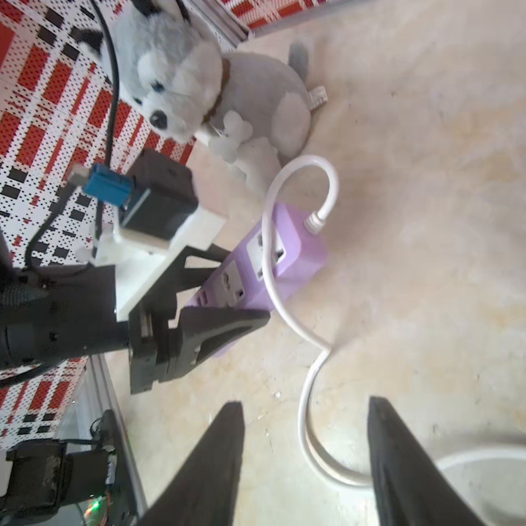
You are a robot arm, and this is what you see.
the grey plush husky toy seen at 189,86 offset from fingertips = 11 cm left; 10 cm up; 27 cm forward
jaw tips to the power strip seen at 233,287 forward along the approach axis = 14 cm
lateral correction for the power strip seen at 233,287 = Left
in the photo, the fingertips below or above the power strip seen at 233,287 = Below
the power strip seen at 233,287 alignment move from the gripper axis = 6 cm left; 4 cm down
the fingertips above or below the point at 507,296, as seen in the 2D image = Below
